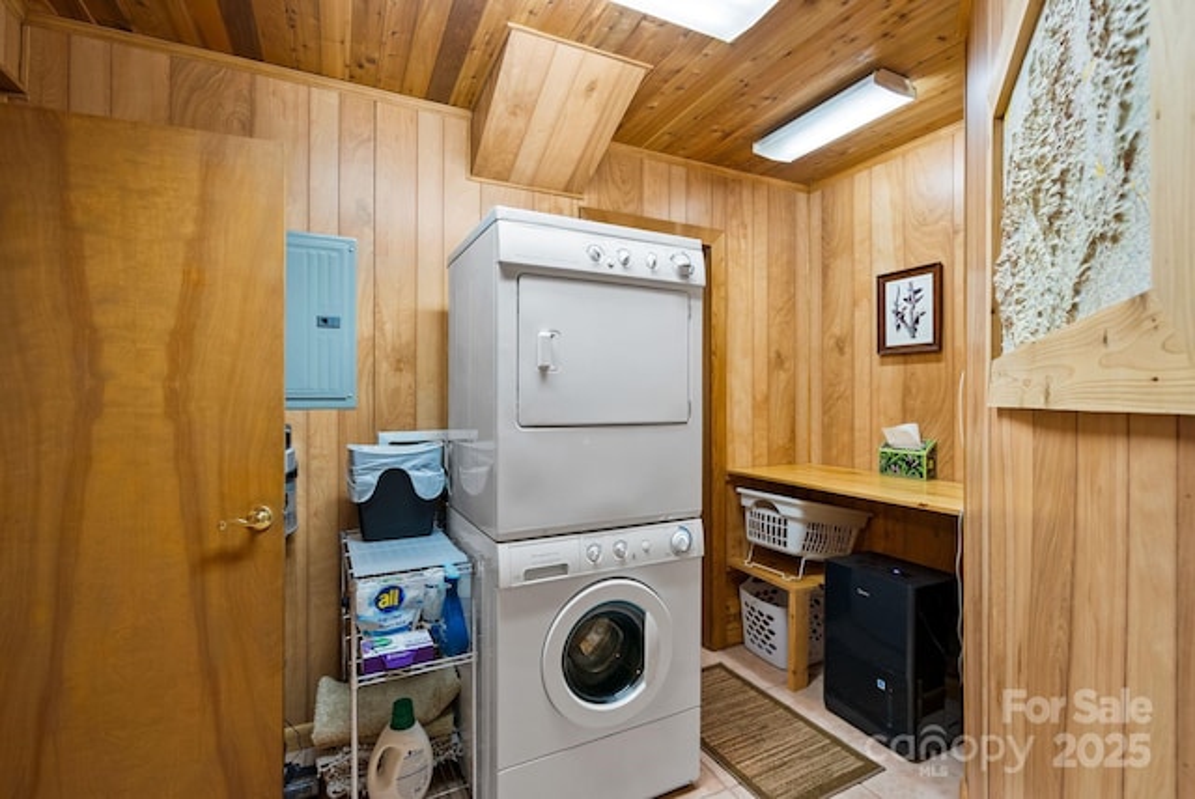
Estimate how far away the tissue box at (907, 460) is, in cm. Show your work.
Edge pixels: (878, 460), (937, 460)
Real size ≈ 27.2 cm
Size in the image = 937 − 878 = 59 px
Focal length ≈ 560 px
Distance from the camera = focal length × real size / size in the image = 560 × 27.2 / 59 = 258.2 cm
